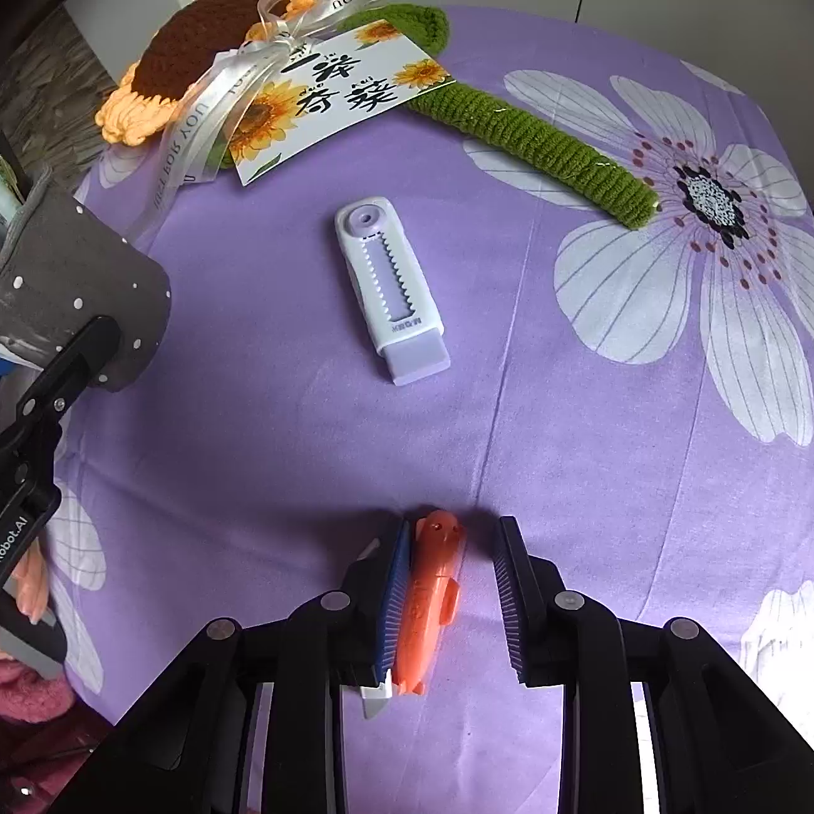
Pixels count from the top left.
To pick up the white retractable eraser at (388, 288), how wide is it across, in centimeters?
2.4
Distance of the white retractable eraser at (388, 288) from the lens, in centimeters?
12.7
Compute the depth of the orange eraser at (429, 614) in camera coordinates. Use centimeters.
11.1
